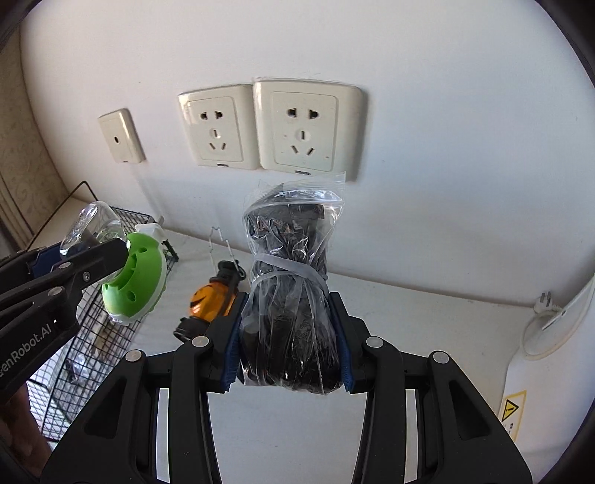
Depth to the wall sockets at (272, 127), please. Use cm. 17.1 centimetres
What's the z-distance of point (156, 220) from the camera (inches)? 14.4 inches
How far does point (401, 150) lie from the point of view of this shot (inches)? 6.1 inches
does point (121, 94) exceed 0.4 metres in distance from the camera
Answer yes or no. no
